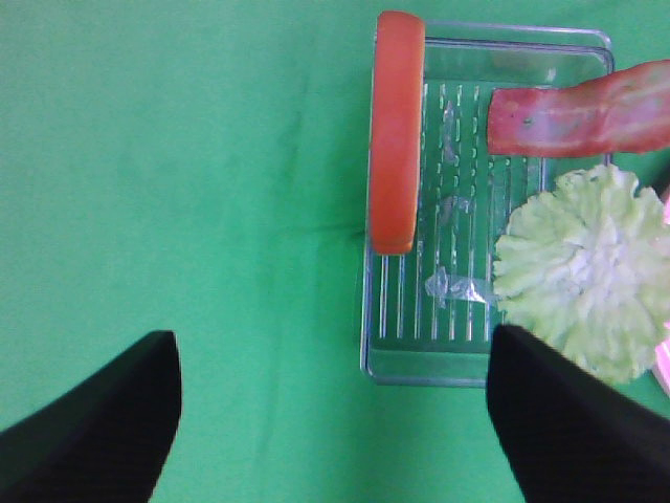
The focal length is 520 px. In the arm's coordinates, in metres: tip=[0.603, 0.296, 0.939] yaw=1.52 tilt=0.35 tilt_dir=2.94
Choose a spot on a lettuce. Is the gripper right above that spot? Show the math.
Lettuce: at (582, 262)
Spot straight below the gripper: (308, 274)
Offset right in the image ≈ 0.155 m
Offset up in the image ≈ 0.013 m
Image right, in the arm's axes = (cos(yaw), sin(yaw)) = (cos(1.52), sin(1.52)) = (0.051, 0.999)
Image up, in the arm's axes = (-sin(yaw), cos(yaw)) = (-0.999, 0.051)
Move = offset right × image right + offset up × image up = 0.155 × (0.051, 0.999) + 0.013 × (-0.999, 0.051) = (-0.005, 0.156) m
Target = tip + move = (0.603, 0.296) + (-0.005, 0.156) = (0.598, 0.452) m
Distance to move = √((-0.005)² + 0.156²) = 0.156 m
Lined up (within 0.02 m)? 0.156 ≥ 0.02, so no
